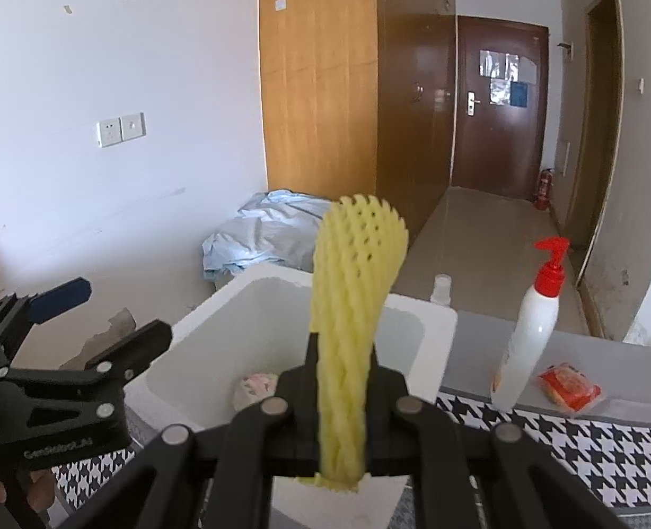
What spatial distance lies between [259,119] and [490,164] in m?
2.813

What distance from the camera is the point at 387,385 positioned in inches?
3.48

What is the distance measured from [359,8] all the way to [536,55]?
2.723 m

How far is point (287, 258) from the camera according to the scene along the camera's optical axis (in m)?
1.126

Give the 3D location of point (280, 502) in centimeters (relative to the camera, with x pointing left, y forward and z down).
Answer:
(2.0, 11.0, 10.0)

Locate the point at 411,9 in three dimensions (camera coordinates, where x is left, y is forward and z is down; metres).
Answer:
(-0.445, 1.309, -1.372)

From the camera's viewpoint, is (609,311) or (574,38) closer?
(609,311)

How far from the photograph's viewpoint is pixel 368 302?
110mm

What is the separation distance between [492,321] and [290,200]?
1215 mm

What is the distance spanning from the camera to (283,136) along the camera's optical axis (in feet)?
4.747

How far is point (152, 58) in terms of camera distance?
848 mm

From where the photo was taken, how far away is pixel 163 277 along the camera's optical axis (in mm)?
1172

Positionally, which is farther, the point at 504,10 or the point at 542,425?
the point at 504,10

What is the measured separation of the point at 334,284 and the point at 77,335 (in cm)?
115.8

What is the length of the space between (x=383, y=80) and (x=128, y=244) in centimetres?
117.6

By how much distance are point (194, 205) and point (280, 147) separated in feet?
1.696

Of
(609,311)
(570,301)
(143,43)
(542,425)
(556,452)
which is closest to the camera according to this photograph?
(556,452)

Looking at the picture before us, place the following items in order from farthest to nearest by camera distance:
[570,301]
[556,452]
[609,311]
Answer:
1. [570,301]
2. [609,311]
3. [556,452]

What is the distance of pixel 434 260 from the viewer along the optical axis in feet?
6.806

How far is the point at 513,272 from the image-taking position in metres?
1.904

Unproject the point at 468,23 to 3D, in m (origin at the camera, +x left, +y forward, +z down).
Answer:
(-1.512, 2.524, -2.599)

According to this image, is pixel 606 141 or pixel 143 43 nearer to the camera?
pixel 143 43

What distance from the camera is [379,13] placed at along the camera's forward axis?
3.274 ft
